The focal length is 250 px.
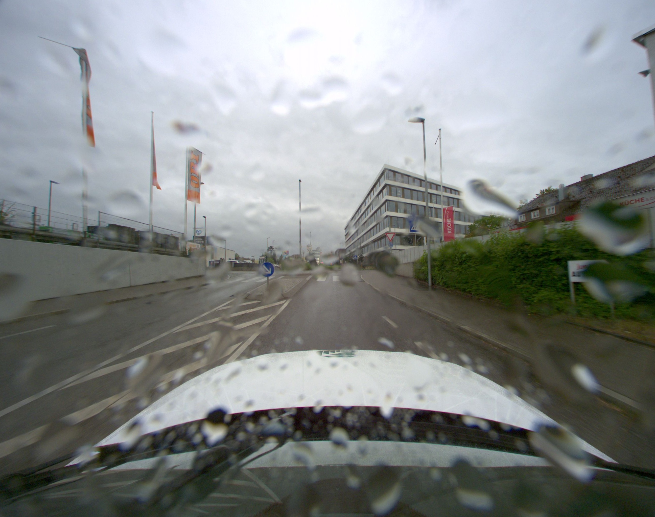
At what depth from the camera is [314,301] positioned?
381 inches

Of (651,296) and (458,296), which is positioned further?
(458,296)

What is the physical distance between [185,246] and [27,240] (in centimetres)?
999

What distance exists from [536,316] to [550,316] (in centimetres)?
33

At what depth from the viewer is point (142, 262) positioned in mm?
13192

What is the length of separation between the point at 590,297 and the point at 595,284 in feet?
1.01

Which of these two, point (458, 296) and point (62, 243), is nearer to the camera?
point (458, 296)

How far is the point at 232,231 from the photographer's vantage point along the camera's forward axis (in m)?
9.31

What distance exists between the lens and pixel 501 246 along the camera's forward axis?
6778 mm

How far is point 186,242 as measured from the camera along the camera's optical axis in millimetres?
18153

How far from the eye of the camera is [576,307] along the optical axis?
5141mm

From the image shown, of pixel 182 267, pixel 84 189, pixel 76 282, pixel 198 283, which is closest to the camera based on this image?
pixel 76 282

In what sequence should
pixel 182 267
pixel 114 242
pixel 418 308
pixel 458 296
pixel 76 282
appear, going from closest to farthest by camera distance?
pixel 418 308 < pixel 458 296 < pixel 76 282 < pixel 114 242 < pixel 182 267

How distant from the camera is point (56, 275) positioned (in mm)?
8828

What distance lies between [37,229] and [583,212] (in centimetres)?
3465

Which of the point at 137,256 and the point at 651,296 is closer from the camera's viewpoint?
the point at 651,296

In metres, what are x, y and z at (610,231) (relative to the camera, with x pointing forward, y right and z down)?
(5.72, 6.49, -0.60)

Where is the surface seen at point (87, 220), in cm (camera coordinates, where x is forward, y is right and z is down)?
(1061, -1058, -158)

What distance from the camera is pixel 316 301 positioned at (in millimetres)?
8592

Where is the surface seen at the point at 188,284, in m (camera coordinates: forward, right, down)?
(13.54, -7.94, 1.49)

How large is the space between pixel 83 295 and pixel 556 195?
44.4 meters

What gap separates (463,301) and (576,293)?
2.68 m

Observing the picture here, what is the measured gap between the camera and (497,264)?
23.8ft
